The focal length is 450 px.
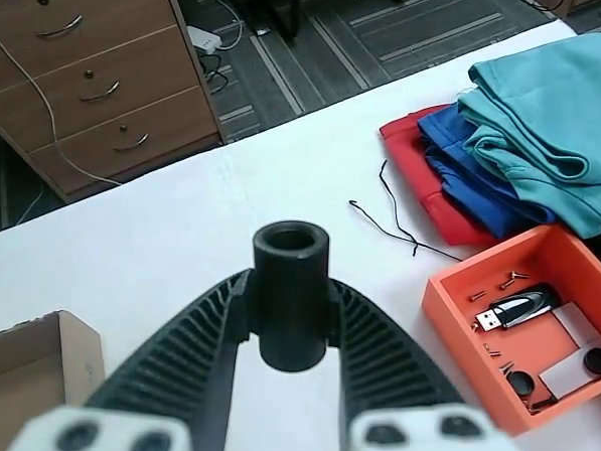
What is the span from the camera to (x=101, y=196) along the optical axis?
1.419ft

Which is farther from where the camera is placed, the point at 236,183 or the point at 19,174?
the point at 19,174

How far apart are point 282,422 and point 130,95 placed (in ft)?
3.393

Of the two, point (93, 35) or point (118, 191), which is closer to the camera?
point (118, 191)

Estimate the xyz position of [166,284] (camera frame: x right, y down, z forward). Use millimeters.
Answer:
(-110, 48, 375)

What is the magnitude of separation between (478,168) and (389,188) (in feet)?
0.256

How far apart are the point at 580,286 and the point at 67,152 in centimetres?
121.6

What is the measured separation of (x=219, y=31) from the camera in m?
1.586

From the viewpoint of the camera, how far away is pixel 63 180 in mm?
1256

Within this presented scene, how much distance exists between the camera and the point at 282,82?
1411mm

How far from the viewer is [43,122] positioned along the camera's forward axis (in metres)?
1.105

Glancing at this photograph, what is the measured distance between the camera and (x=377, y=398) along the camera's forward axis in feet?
0.287

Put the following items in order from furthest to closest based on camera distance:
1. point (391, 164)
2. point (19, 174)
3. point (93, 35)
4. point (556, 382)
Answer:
1. point (19, 174)
2. point (93, 35)
3. point (391, 164)
4. point (556, 382)

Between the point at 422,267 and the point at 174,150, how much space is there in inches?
43.65

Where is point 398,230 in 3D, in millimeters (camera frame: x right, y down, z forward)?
(80, 4, 369)

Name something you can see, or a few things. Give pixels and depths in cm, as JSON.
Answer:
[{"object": "black sleeve", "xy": [292, 294], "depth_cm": 12.3}, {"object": "orange tray", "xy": [448, 303], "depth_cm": 28.2}]

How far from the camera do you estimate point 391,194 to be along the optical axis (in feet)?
1.269

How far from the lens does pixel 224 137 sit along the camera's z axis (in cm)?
131.3
